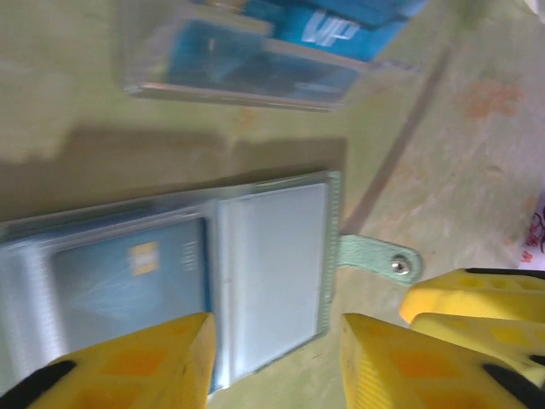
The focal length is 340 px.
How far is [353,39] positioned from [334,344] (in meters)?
0.191

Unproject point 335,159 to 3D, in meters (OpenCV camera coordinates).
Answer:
(0.035, -0.024, 0.183)

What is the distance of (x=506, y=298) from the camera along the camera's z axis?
134 mm

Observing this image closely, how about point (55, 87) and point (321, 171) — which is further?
point (321, 171)

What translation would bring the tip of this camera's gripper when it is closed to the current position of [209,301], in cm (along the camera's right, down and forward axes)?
(-2.7, 1.0, 4.4)

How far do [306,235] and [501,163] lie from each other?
307 mm

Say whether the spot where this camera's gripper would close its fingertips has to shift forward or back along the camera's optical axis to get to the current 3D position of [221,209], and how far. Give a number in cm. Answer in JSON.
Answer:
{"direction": "forward", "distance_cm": 3.7}

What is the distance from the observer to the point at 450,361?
6.5 cm

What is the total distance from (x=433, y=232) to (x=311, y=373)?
0.525 feet

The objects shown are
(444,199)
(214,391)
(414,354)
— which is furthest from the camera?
(444,199)

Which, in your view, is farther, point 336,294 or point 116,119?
point 336,294

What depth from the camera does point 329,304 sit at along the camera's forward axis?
21.2 centimetres

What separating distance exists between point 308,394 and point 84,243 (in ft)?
0.625

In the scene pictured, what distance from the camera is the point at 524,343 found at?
103mm

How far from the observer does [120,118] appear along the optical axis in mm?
109

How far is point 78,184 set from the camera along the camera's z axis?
0.348 feet

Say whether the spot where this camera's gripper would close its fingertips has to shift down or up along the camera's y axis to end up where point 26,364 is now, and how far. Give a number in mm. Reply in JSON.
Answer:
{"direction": "down", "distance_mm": 18}

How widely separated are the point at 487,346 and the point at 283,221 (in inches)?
3.52

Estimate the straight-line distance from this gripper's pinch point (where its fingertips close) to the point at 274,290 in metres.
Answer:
0.071

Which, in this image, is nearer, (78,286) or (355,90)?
(78,286)

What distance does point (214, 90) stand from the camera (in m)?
0.127

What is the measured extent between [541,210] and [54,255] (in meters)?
0.679

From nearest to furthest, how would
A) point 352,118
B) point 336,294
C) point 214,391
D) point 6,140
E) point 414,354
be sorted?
point 414,354 < point 6,140 < point 214,391 < point 352,118 < point 336,294

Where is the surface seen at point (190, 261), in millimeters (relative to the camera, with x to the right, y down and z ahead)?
(-31, 22, 128)

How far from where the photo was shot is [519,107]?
0.355m

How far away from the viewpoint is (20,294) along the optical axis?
0.094 metres

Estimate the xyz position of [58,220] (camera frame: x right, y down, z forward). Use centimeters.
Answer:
(-6.5, 0.5, 10.1)
